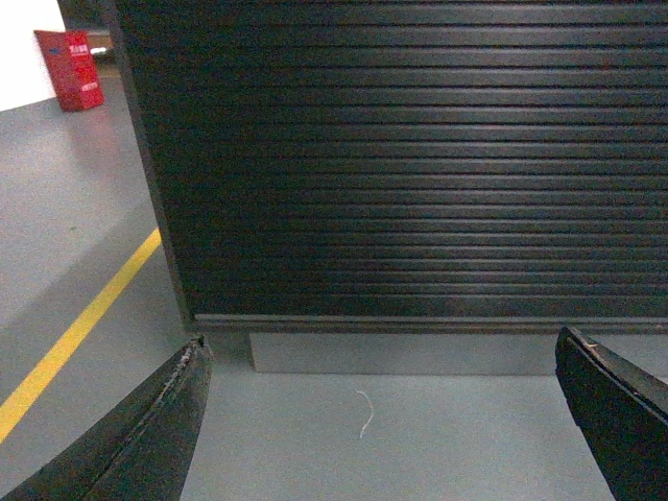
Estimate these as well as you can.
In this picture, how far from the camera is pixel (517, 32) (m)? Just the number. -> 0.508
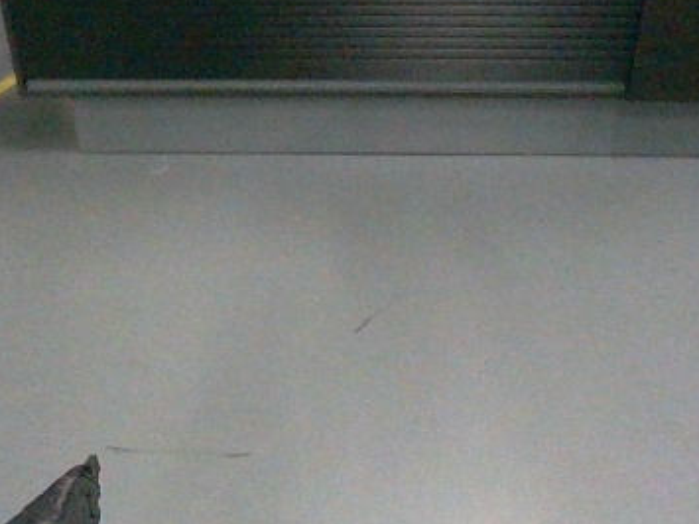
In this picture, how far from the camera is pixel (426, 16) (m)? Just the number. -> 1.563
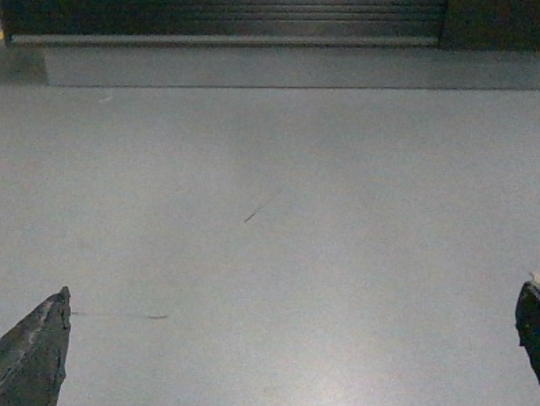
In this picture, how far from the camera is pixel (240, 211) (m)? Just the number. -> 1.148
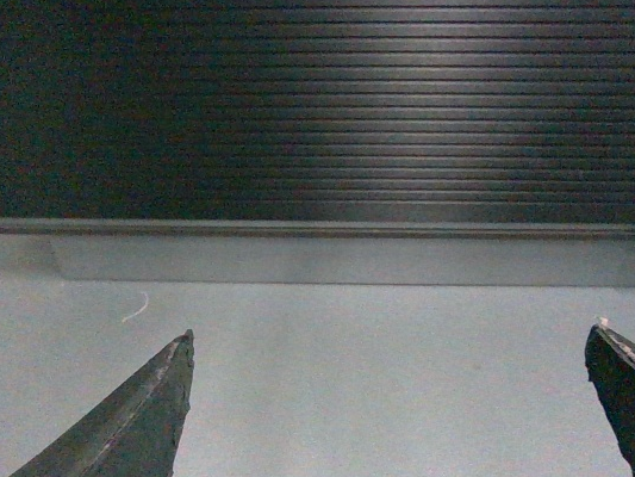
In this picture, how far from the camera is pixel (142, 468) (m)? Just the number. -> 0.080
